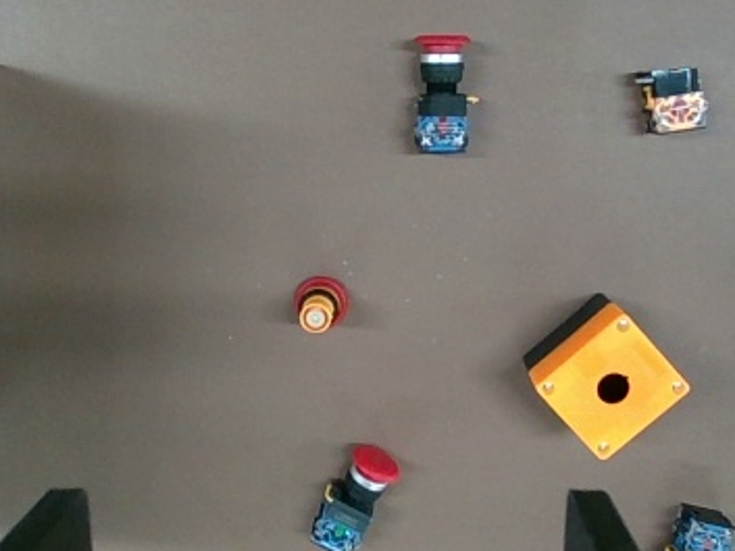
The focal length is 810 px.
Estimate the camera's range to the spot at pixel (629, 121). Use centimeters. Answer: 55.4 cm
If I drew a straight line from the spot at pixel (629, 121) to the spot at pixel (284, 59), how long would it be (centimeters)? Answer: 24.4 cm
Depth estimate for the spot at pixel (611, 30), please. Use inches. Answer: 21.3 in
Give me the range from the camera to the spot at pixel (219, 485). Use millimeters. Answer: 623 mm
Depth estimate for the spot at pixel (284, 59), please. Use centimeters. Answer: 55.4 cm
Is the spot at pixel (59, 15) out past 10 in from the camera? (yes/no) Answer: Yes
